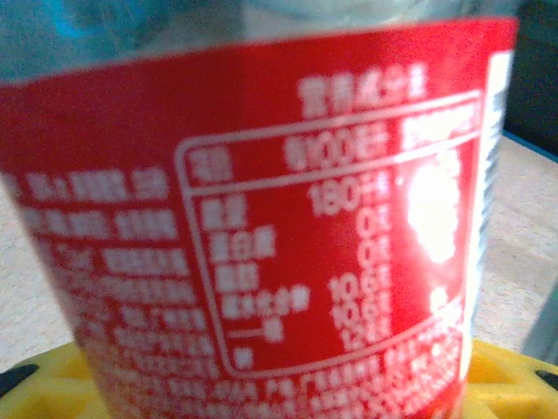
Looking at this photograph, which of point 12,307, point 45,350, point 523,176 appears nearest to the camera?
point 45,350

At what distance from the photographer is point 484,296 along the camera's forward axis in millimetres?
442

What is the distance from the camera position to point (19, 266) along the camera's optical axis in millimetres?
408

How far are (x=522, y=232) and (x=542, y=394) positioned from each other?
579 mm

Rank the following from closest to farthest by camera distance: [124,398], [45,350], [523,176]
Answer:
[124,398]
[45,350]
[523,176]

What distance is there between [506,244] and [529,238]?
4.8cm

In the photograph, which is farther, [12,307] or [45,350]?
[12,307]

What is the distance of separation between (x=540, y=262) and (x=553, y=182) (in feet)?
0.71

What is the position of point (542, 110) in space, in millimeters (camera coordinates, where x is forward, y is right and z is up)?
(674, 530, 198)

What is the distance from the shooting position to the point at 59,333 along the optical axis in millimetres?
362

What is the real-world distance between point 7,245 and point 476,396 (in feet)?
1.73

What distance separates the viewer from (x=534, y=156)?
66.7 centimetres

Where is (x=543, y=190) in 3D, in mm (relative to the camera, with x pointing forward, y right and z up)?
(599, 472, 33)

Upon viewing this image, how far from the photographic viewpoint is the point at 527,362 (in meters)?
0.07

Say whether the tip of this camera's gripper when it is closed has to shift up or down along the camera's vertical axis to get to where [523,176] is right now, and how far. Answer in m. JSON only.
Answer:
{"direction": "up", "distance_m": 0.094}

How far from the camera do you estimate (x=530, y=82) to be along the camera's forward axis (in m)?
0.67

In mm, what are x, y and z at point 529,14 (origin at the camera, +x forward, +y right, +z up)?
(621, 463, 359)

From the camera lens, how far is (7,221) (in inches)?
17.65

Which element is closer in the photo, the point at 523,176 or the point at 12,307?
the point at 12,307

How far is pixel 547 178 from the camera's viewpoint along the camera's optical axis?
2.045ft

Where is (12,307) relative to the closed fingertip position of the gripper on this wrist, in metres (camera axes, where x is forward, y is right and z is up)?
(0.282, -0.298, -0.076)

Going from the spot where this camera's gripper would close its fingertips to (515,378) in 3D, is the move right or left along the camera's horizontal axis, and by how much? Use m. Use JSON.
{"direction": "right", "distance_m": 0.041}

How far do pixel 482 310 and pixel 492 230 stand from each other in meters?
0.15

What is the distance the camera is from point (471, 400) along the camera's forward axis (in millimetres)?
55

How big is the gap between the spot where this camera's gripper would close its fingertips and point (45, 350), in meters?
0.37

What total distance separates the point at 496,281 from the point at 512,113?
445mm

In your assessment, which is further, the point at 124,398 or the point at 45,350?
the point at 45,350
